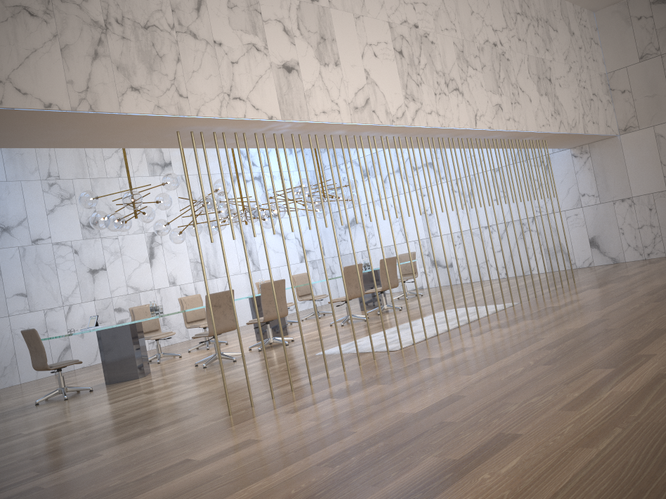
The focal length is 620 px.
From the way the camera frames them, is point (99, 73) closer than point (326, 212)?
Yes

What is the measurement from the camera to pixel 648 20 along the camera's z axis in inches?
462

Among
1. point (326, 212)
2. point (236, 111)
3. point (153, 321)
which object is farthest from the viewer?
point (326, 212)

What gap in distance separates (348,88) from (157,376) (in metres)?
4.84

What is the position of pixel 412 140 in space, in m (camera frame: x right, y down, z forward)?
(1.06, -1.46, 8.28)

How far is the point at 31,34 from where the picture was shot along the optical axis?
13.9 ft

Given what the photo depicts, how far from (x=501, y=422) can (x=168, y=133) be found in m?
3.68

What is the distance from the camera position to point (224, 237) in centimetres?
1500

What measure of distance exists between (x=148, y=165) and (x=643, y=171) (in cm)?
1027

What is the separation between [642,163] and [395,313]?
773 centimetres

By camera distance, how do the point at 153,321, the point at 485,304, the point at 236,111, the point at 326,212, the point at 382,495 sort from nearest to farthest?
the point at 382,495
the point at 236,111
the point at 485,304
the point at 153,321
the point at 326,212

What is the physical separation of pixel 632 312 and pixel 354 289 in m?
5.10

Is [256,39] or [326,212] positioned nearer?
[256,39]

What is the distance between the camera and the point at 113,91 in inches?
182

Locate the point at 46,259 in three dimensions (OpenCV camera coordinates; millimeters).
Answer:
(-5508, 189, 11937)

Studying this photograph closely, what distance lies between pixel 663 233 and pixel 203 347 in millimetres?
9002

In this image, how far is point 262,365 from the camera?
25.7 ft

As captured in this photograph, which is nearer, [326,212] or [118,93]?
[118,93]

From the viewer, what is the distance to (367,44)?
6931mm

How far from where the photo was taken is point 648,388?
377cm

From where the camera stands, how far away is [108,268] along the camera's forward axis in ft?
42.0

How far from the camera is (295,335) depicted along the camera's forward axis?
34.6 ft

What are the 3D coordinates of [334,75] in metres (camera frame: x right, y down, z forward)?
(0.02, -1.81, 6.45)
